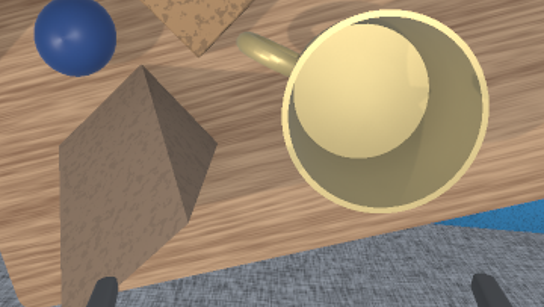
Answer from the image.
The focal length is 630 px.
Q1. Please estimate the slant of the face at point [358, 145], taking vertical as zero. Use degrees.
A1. 90

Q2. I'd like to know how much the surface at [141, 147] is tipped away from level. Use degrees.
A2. 66

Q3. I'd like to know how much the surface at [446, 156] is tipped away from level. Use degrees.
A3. 86

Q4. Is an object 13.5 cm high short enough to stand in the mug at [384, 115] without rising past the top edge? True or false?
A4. false

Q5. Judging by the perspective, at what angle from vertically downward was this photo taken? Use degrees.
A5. 13

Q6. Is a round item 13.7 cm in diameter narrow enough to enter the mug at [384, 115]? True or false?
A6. false

